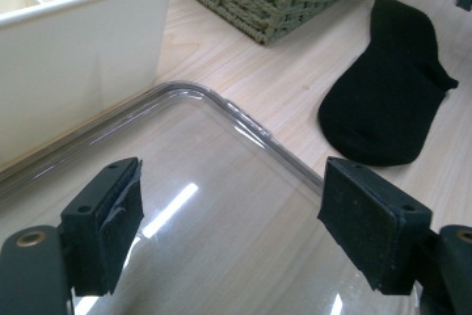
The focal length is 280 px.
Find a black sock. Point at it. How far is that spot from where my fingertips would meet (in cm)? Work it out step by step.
Where the fingertips would meet: pixel (230, 173), depth ≈ 11.2 cm
Black sock: pixel (384, 99), depth ≈ 23.3 cm
Ahead = object depth − fingertip depth = 23.3 − 11.2 = 12.1 cm
Right of the fingertips ≈ 13.9 cm
Down from the fingertips ≈ -5.5 cm
Straight-line distance = √(ahead² + right² + down²) = √(12.1² + 13.9² + (-5.5)²) = 19.2 cm
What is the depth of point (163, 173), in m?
0.160
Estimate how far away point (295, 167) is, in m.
0.182
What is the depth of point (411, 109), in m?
0.231
